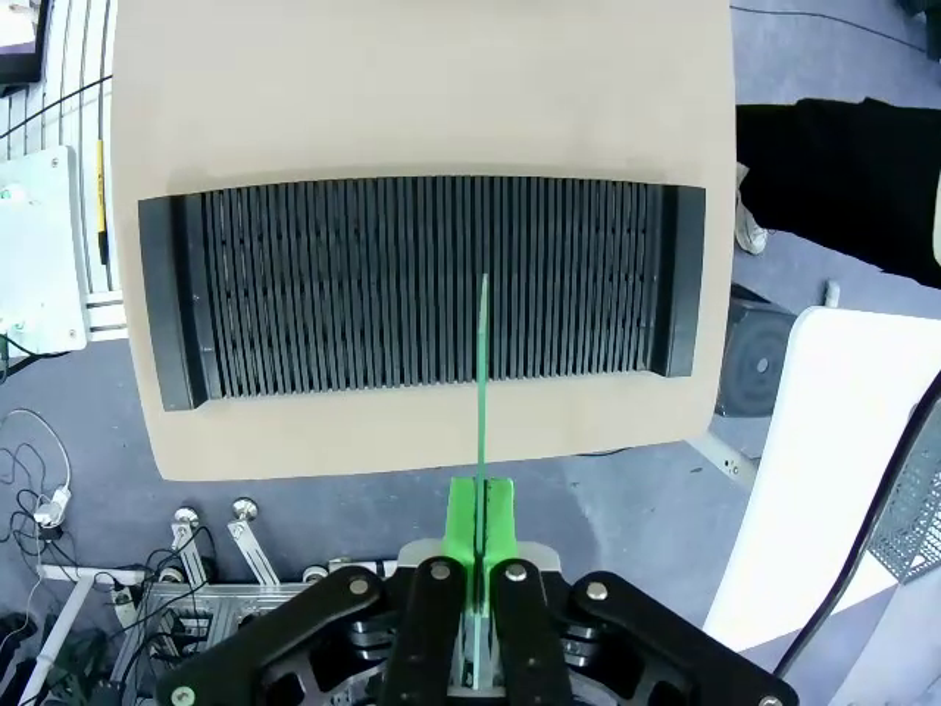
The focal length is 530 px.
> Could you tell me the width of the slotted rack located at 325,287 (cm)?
The slotted rack located at 325,287: about 17.8 cm.
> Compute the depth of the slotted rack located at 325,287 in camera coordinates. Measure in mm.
It's about 418 mm away.
